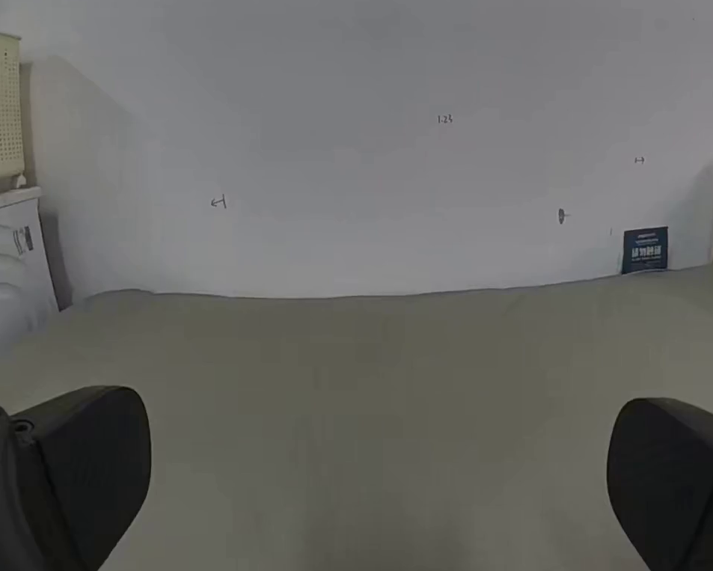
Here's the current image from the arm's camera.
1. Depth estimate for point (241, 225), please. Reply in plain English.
46.1 inches.
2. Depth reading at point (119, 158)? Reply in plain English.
Maybe 44.4 inches.
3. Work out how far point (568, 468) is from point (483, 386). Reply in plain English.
9.1 inches or so.
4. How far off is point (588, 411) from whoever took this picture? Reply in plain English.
23.1 inches.
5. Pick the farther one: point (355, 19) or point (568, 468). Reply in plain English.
Point (355, 19) is deeper.
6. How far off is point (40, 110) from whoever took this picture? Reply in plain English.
Depth: 42.8 inches.
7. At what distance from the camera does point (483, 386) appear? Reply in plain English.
It's 27.5 inches away.
